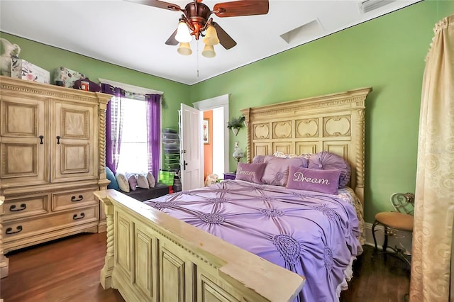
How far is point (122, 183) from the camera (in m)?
3.191
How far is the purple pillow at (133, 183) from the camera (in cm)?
333.8
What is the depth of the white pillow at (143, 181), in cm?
344.6
